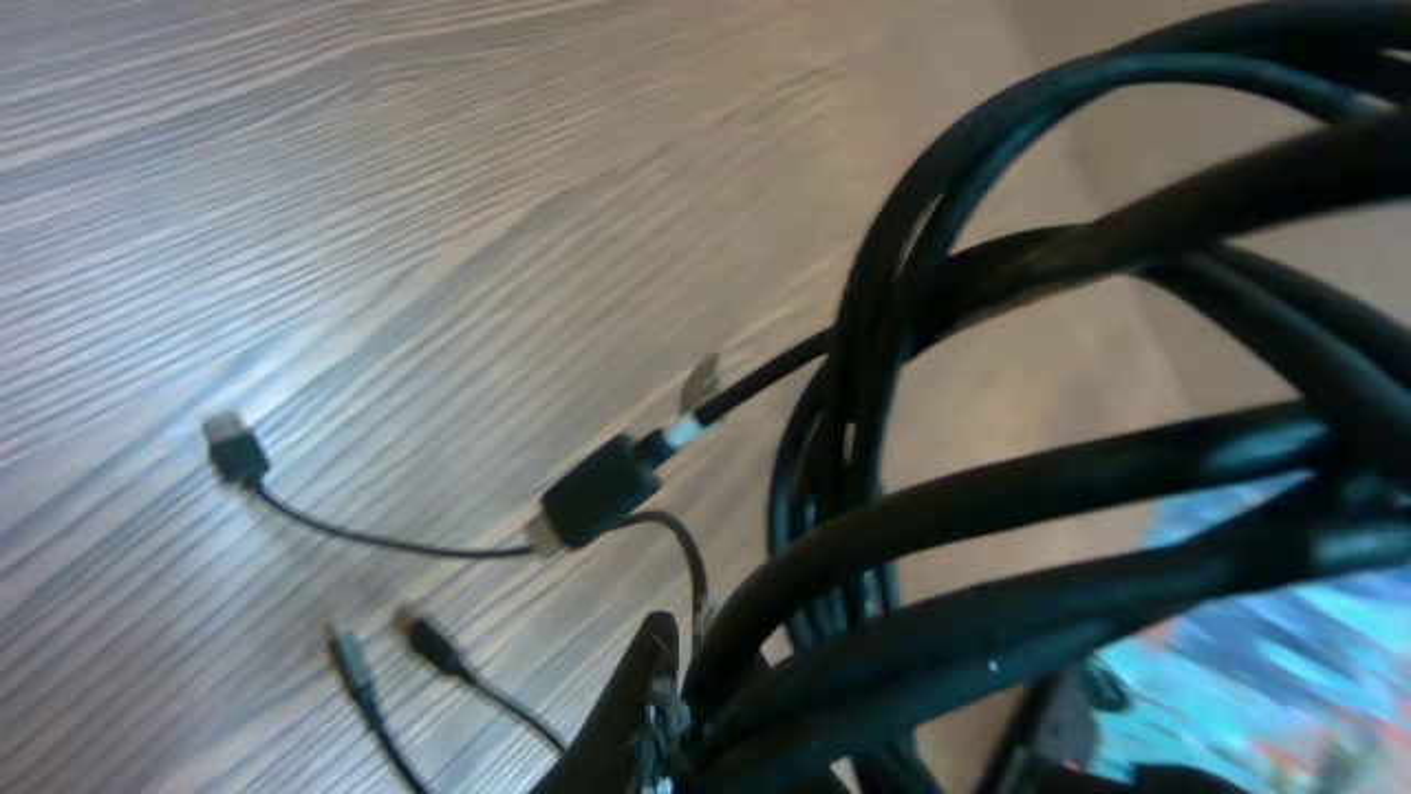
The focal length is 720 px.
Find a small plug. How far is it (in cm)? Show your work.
Position in the image: (232, 444)
Opposite edges: (217, 414), (252, 485)
Apparent size = √((252 - 217)² + (485 - 414)²) = 79 px
Real size ≈ 3.2 cm
Distance = focal length × real size / apparent size = 720 × 3.2 / 79 = 29.2 cm
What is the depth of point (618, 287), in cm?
40.6
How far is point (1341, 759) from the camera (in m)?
0.960
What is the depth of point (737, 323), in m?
0.452
